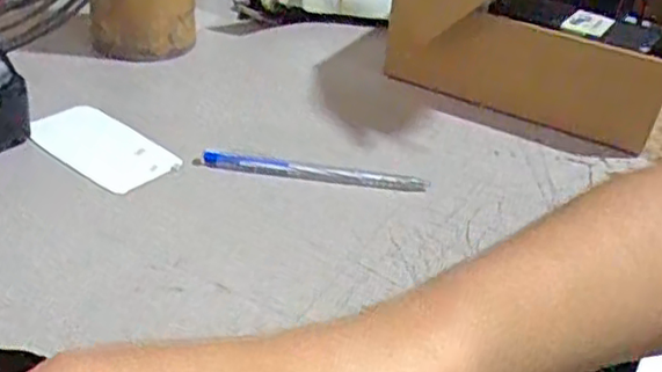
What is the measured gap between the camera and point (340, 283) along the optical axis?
37.8 cm

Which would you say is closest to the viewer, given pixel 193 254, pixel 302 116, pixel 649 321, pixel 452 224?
pixel 649 321

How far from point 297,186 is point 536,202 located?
0.493ft

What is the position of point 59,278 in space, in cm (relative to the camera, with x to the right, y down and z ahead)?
(-13.3, 4.6, 36.0)

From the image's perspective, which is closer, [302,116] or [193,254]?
[193,254]

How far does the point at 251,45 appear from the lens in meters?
0.603

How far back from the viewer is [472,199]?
0.451 m

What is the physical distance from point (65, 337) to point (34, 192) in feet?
0.378

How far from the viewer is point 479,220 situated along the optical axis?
43.4cm

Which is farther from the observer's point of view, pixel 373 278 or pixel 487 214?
pixel 487 214

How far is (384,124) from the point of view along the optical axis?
0.525 meters

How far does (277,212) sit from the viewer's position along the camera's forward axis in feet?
1.374

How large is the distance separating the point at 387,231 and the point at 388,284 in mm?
44

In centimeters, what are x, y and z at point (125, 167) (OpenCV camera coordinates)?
(-12.3, -1.1, 44.1)

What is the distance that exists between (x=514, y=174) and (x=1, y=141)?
0.322 m

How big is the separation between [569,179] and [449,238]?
0.392 ft

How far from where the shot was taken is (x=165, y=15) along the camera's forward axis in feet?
1.826

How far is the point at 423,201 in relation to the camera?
44.4cm

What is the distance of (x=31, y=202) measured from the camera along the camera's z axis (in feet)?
1.327

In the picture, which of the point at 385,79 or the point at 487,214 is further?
the point at 385,79

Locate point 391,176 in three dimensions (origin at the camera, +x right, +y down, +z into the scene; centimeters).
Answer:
(3.8, -0.6, 45.5)

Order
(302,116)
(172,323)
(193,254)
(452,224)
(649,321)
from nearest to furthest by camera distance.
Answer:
1. (649,321)
2. (172,323)
3. (193,254)
4. (452,224)
5. (302,116)

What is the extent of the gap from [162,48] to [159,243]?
233 millimetres
